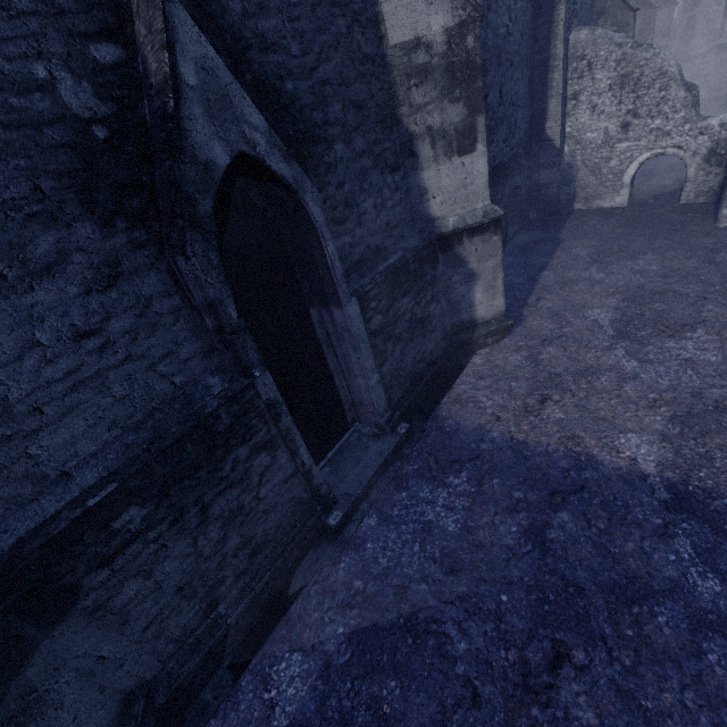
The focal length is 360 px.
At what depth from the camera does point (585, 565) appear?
365 centimetres

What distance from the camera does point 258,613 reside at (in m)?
3.98

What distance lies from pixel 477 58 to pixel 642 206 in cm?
894

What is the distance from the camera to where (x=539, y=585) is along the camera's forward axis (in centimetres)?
361

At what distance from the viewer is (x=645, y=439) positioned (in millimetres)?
4602

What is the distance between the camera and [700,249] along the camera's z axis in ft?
26.2

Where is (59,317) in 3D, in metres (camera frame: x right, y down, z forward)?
(-2.13, -0.32, 2.55)

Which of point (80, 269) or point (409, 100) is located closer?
point (80, 269)

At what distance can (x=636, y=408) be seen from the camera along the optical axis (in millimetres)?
5016

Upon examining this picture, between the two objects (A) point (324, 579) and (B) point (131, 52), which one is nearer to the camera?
(B) point (131, 52)

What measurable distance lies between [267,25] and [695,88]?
11530mm

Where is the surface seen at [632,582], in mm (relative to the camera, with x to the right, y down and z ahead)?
(2538, 2066, 3434)

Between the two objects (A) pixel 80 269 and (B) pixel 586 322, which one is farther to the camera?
(B) pixel 586 322

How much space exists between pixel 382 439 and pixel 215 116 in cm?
431

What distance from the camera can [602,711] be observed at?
2814 mm

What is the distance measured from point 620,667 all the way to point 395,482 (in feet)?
9.12

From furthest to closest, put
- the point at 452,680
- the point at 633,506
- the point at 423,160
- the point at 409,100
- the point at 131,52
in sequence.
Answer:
the point at 423,160, the point at 409,100, the point at 633,506, the point at 452,680, the point at 131,52

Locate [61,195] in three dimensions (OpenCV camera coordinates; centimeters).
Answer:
(-204, -113, 246)

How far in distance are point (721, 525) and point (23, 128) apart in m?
6.61

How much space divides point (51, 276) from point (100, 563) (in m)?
2.16

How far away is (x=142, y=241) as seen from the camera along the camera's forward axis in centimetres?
288

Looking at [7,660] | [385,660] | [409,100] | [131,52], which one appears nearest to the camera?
[7,660]

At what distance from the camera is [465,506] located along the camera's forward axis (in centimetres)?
449
